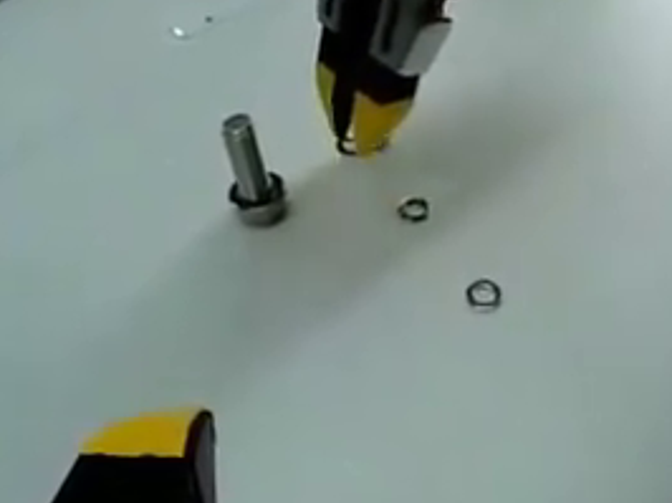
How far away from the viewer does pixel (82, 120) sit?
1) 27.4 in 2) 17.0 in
2) 17.0 in
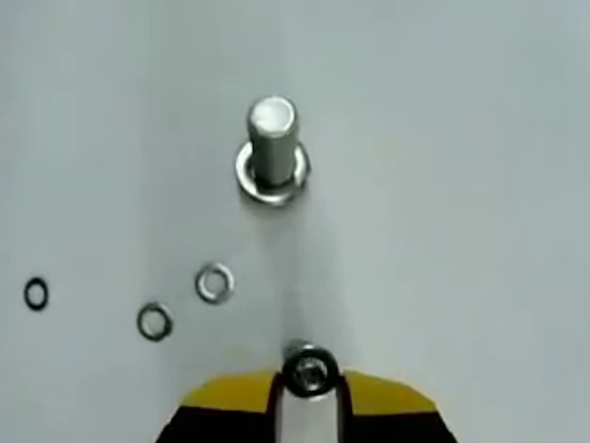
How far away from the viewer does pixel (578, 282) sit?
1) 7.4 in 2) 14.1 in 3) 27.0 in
1) 7.4 in
